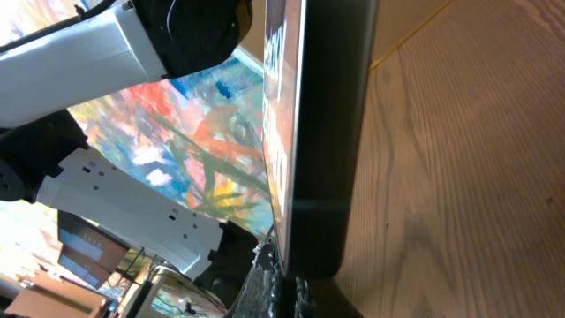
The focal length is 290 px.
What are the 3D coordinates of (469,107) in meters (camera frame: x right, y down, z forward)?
(0.254, -0.067, 0.382)

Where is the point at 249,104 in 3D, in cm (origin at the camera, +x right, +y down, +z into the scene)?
(-9.9, -17.1, 93.0)

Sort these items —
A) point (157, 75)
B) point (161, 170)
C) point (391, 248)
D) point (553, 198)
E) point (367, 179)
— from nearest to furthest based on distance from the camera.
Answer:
point (157, 75) → point (553, 198) → point (391, 248) → point (367, 179) → point (161, 170)

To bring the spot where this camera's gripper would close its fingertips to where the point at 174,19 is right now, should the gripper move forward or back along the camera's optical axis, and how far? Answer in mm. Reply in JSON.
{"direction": "forward", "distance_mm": 87}

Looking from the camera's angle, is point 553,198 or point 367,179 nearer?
point 553,198

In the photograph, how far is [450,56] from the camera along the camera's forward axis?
18.99 inches

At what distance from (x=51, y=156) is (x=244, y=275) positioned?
0.25 metres

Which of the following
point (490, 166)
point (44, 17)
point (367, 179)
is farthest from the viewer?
point (44, 17)

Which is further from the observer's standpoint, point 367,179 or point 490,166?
point 367,179

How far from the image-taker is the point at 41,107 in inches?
9.39

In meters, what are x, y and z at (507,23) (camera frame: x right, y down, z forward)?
(0.334, -0.197, 0.417)

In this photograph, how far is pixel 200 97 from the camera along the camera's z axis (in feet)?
3.15

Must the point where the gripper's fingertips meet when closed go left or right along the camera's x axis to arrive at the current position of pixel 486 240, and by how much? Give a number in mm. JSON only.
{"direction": "right", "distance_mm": 193}

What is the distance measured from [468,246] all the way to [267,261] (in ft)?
0.92

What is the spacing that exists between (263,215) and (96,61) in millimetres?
1163

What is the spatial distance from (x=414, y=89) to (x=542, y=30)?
185 mm

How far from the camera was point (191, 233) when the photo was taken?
340mm

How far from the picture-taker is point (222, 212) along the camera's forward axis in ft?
4.55

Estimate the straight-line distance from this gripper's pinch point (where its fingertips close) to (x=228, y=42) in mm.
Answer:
152

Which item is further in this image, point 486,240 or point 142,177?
point 142,177

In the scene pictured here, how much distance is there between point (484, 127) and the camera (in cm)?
34.2

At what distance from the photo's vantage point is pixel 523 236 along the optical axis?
9.59 inches

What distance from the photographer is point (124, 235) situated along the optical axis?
0.31 meters

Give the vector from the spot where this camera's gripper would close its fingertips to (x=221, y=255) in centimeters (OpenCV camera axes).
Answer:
(-7.1, 8.5, 25.4)

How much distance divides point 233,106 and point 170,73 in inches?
29.83

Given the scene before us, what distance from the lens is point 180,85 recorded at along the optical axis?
94.5cm

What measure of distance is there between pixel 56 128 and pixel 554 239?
467 millimetres
